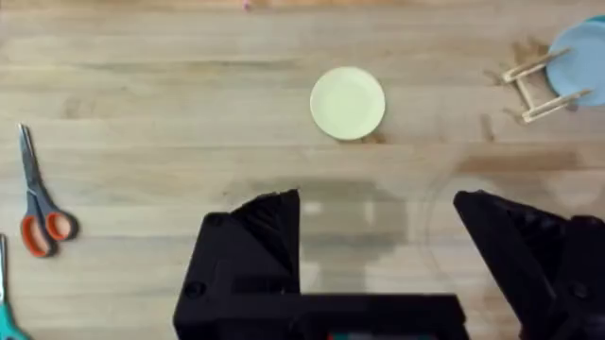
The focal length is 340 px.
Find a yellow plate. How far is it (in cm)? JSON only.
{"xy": [347, 94], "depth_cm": 53.5}
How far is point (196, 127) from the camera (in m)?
0.54
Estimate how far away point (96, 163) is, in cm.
53.7
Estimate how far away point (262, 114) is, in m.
0.54
